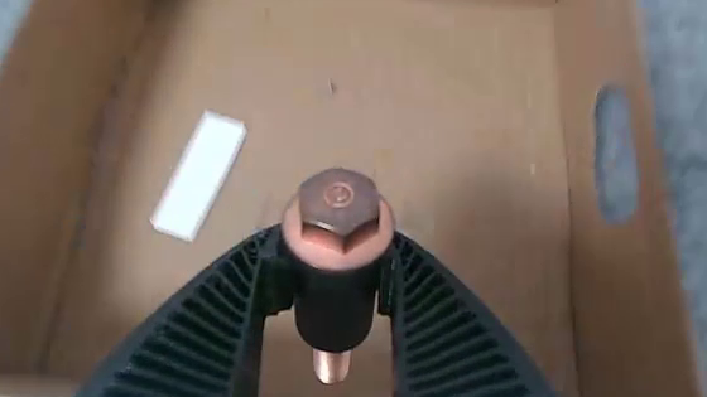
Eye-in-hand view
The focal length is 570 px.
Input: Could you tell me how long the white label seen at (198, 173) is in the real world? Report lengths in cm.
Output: 5.2
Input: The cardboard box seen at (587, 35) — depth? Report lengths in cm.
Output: 21.6
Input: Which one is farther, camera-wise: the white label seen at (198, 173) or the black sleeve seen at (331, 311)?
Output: white label
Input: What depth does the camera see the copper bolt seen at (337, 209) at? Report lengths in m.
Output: 0.109
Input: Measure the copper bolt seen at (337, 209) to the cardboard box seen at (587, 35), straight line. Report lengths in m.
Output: 0.149
